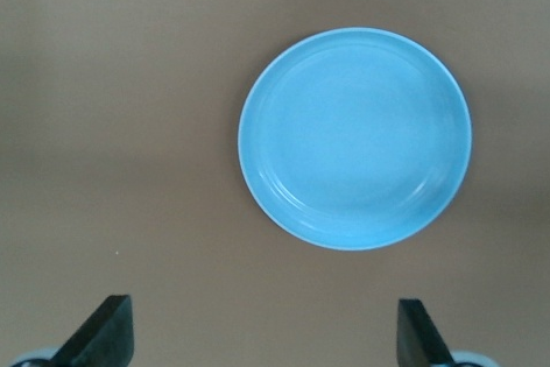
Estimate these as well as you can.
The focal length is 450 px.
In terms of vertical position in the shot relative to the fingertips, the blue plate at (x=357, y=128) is further up.
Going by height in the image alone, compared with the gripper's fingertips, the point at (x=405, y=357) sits lower.
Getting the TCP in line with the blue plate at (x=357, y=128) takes 0.06 meters to the right and 0.05 meters up.
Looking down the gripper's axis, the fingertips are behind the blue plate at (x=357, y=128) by 0.24 meters.
